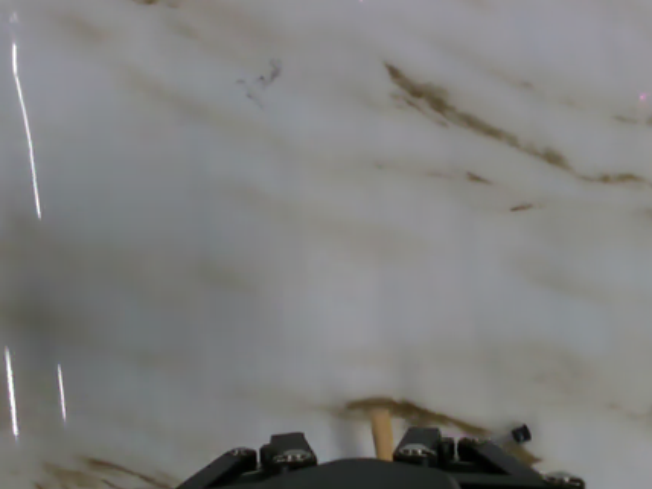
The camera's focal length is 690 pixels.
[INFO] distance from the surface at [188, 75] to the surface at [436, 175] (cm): 12.3
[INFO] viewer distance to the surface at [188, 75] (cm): 32.3
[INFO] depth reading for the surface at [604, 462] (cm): 31.5
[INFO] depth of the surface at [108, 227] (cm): 32.1
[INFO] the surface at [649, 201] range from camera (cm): 31.7
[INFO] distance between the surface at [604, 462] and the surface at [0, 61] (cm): 33.3
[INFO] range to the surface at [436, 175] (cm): 31.9
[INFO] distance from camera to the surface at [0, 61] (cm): 32.4
